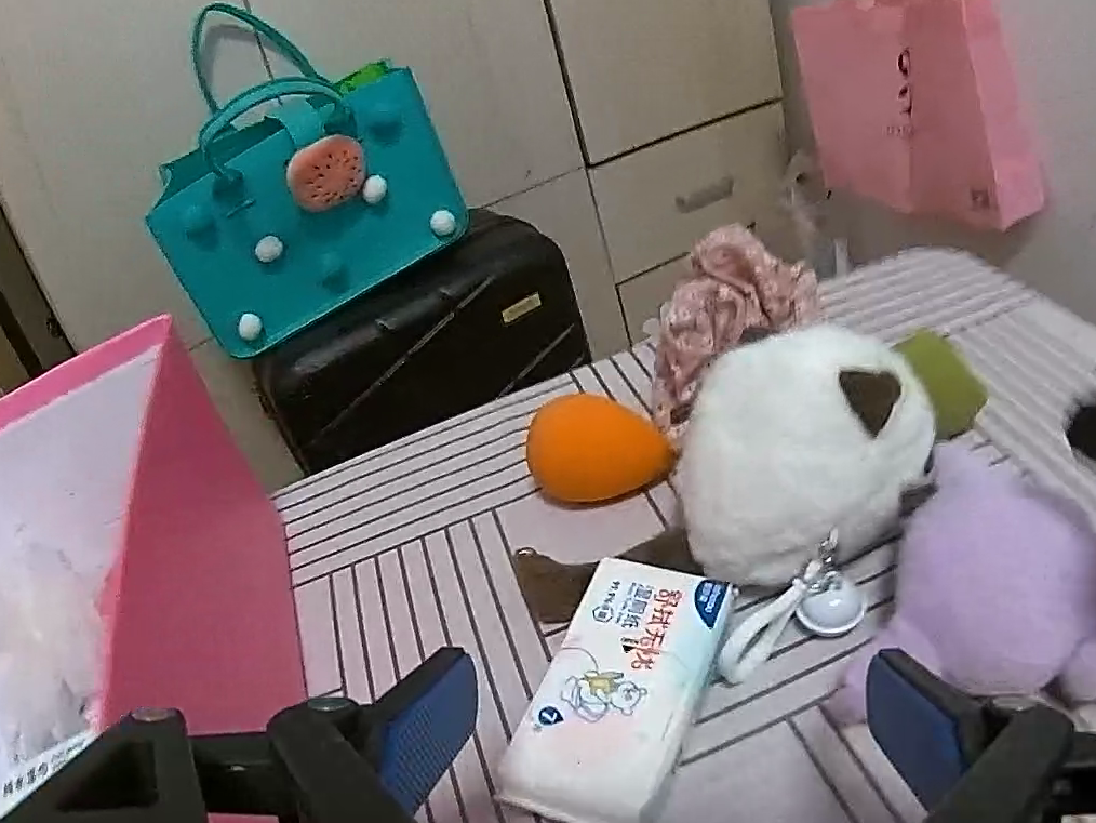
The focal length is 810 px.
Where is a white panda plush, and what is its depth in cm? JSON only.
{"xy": [803, 478], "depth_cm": 21.7}
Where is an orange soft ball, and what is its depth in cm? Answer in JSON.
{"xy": [592, 453], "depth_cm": 28.6}
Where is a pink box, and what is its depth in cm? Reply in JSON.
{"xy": [209, 521], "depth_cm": 22.4}
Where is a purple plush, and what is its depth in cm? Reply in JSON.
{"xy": [1036, 592], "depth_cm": 19.6}
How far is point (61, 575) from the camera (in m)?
0.26
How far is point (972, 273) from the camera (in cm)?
39.1
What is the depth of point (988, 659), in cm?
19.4
